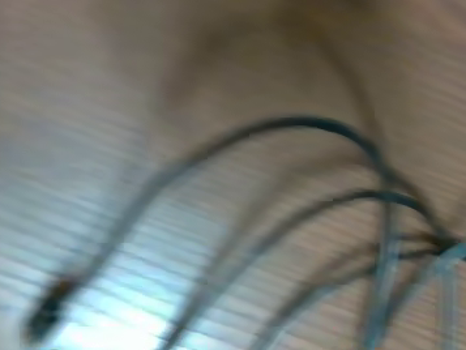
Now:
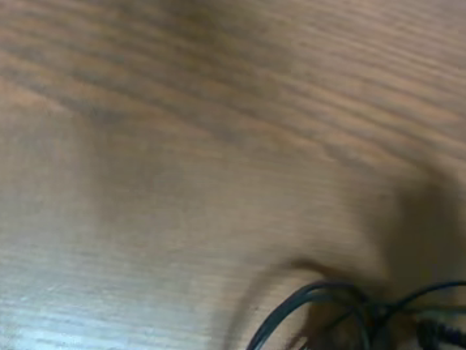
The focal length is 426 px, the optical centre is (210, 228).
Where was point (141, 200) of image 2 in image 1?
[218, 70]
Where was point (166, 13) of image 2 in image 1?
out of view
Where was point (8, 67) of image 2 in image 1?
out of view
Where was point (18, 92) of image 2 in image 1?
out of view
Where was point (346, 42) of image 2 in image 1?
out of view
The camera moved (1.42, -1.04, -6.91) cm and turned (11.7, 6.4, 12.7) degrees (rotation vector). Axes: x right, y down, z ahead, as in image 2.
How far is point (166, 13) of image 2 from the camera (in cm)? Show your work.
Same point in image 1: out of view, so can't triangulate
Depth ≈ 26.8 cm
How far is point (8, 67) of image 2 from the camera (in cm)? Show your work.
Same point in image 1: out of view, so can't triangulate
Depth ≈ 24.7 cm
